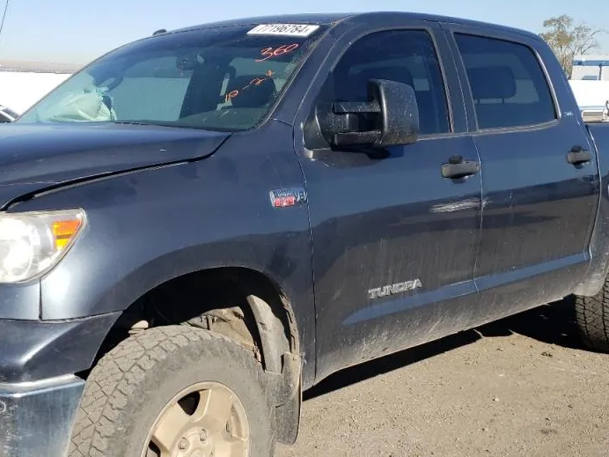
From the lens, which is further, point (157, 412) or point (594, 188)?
point (594, 188)

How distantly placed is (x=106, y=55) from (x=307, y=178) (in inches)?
68.9

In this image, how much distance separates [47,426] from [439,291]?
2.08 m

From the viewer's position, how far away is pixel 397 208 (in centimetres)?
381

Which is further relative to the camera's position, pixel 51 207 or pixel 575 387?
pixel 575 387

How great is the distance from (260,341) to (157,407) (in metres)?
0.74

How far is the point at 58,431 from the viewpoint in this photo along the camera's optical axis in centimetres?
269

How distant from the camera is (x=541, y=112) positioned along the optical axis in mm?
5065

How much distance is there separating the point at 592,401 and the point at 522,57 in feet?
6.49

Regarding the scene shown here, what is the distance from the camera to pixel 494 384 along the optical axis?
17.4 feet

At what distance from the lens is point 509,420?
4.72 m

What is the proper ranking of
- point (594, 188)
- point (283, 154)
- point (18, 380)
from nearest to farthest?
point (18, 380) → point (283, 154) → point (594, 188)

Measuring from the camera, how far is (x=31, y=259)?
2.66 metres

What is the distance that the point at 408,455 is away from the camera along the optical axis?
13.7 ft

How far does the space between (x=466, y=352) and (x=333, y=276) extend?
2685 mm

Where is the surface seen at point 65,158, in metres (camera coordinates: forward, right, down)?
(2.90, -0.79, -0.23)

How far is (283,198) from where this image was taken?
333 cm

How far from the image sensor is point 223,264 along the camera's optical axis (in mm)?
3080

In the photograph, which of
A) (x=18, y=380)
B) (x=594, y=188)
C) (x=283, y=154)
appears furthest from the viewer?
(x=594, y=188)

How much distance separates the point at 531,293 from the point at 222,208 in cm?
234

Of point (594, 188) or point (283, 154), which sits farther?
point (594, 188)

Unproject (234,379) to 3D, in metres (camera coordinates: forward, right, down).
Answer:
(3.10, -0.25, 0.53)

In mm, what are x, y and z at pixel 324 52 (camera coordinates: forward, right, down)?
(3785, 81, -743)
